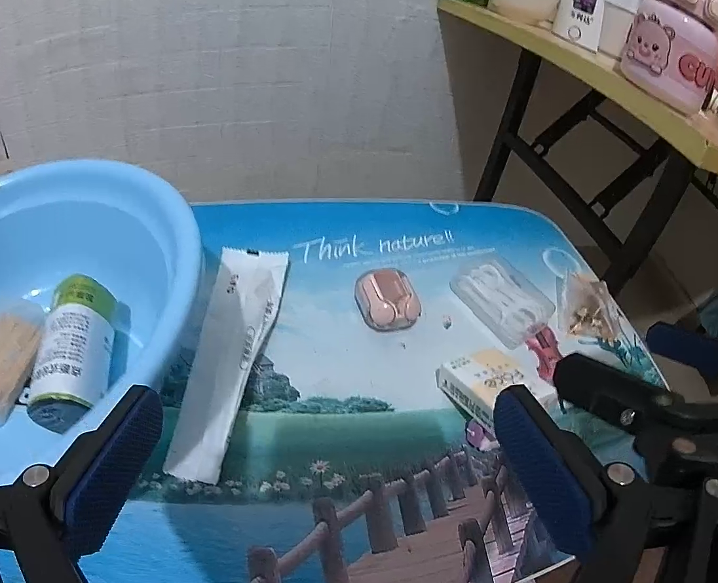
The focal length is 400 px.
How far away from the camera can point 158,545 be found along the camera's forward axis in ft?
0.532

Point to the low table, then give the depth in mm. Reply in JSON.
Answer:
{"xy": [361, 517], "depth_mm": 195}

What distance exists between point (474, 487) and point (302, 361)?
13.7 centimetres

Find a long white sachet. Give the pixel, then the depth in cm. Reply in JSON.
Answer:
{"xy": [233, 359], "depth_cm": 23.9}

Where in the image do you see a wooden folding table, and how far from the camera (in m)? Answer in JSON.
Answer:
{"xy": [623, 91], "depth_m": 0.304}

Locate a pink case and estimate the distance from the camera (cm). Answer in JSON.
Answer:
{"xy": [382, 300], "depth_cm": 27.8}

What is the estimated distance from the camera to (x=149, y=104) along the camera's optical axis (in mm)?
634

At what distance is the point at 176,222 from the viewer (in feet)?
0.650

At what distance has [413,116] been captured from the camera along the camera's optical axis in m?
0.799

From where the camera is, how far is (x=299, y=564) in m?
0.171

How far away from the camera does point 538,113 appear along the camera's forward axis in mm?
703

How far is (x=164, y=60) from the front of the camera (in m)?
0.581

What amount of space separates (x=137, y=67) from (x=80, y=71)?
11.9cm

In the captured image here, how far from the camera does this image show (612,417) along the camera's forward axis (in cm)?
11.1

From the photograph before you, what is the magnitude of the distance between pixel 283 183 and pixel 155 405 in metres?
0.810

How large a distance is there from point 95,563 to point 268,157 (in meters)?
0.783

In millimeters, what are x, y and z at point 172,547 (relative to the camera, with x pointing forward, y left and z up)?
(163, 94, -136)

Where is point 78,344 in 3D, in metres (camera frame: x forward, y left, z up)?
(0.187, 0.158, -0.033)

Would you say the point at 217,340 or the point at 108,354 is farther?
the point at 217,340

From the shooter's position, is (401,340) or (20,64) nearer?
(401,340)

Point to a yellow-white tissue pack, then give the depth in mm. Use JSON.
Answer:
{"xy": [486, 386], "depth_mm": 226}

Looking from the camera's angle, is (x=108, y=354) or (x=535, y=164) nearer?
(x=108, y=354)

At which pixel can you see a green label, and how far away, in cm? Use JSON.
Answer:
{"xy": [69, 353], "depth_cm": 18.0}
